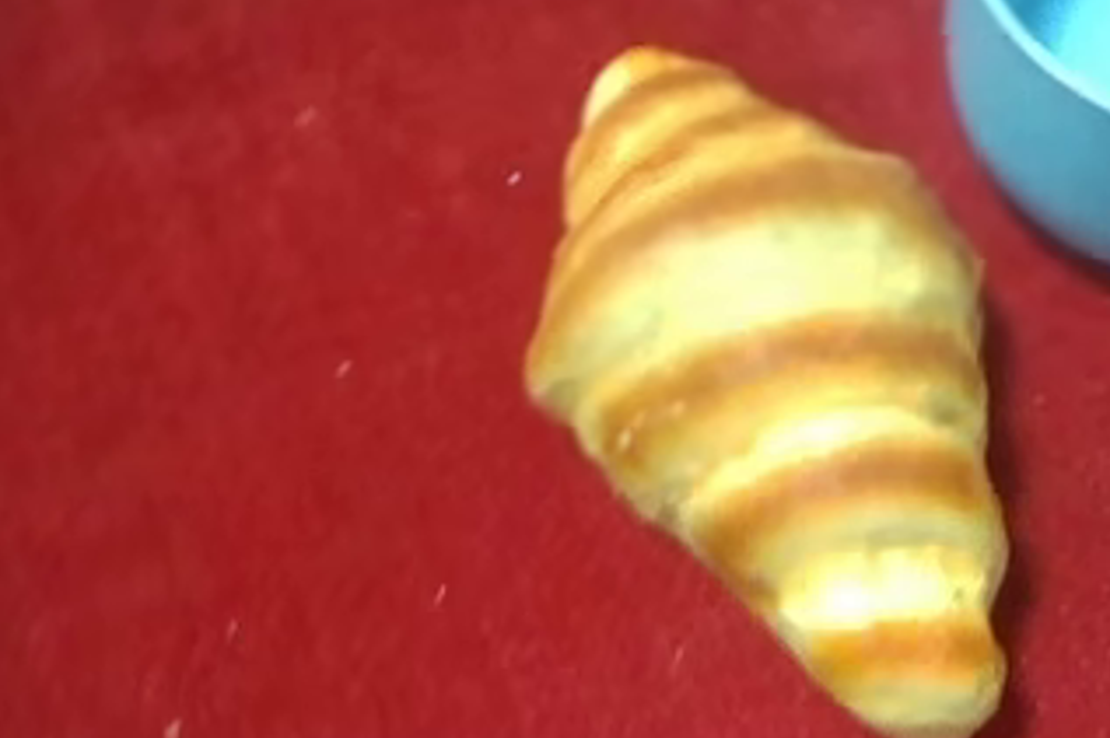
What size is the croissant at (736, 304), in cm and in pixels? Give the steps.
True size ≈ 10.7 cm
Edge pixels: (572, 146), (1006, 563)
Size in pixels = √((1006 − 572)² + (563 − 146)²) = 602 px
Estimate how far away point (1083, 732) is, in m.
0.36
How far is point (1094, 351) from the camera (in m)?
0.39
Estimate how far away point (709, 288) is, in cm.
34.3
